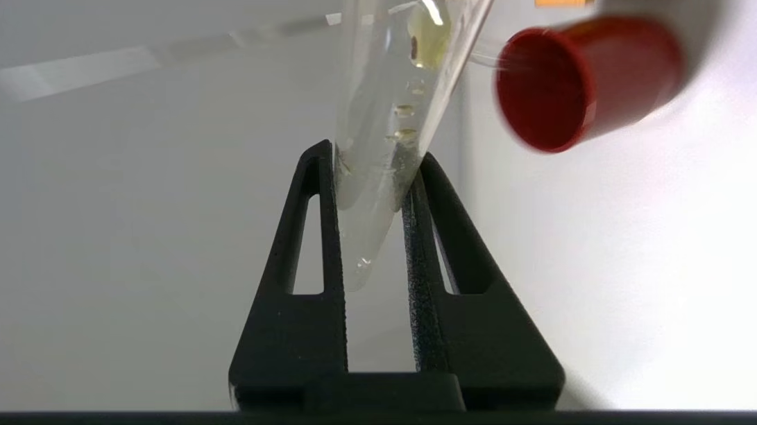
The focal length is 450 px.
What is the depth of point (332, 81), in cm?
43.8
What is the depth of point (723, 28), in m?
0.258
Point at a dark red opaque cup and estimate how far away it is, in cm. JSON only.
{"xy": [590, 73], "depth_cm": 25.2}
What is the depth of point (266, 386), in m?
0.067
